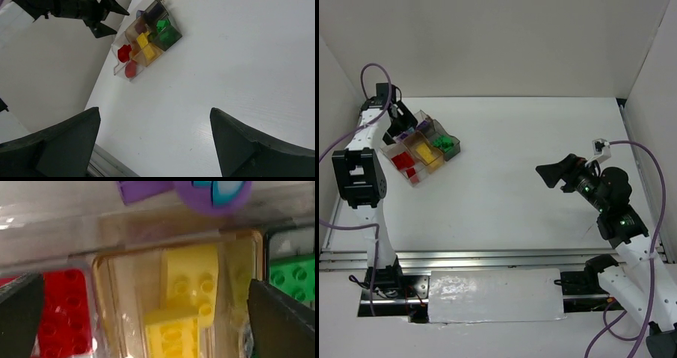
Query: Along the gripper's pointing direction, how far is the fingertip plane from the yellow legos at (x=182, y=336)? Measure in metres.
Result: 0.018
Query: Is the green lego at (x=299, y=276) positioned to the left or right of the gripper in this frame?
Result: right
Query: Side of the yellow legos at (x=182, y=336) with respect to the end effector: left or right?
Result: right
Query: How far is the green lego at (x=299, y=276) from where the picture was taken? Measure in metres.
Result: 0.251
